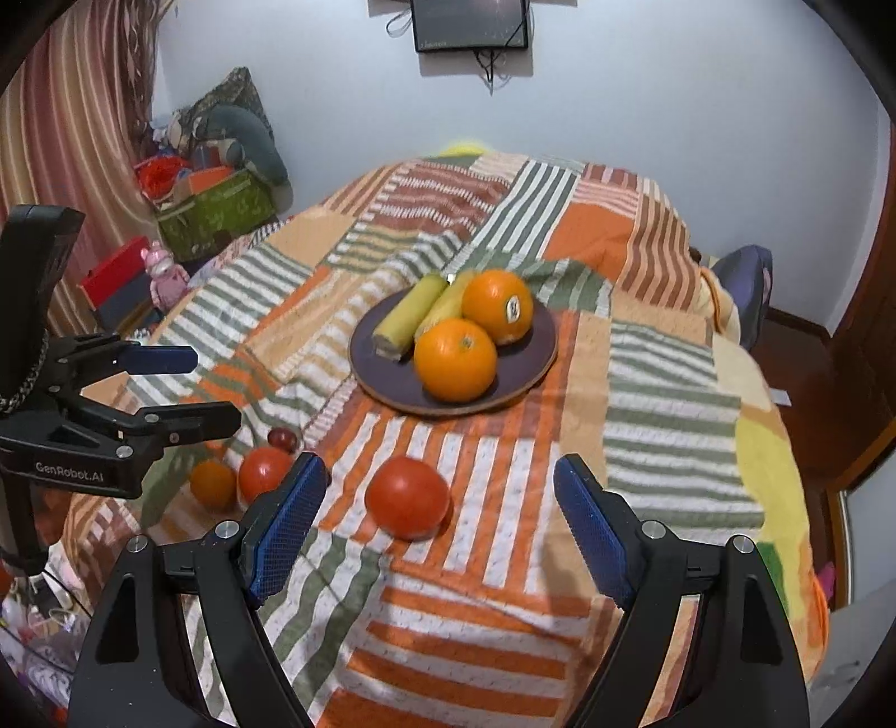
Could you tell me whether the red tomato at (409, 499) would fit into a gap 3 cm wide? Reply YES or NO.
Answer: NO.
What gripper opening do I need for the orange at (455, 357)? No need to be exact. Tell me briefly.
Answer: Around 6 cm across.
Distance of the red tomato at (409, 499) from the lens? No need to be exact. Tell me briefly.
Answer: It's about 18 cm away.
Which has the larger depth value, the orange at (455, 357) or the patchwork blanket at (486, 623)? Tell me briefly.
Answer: That's the orange.
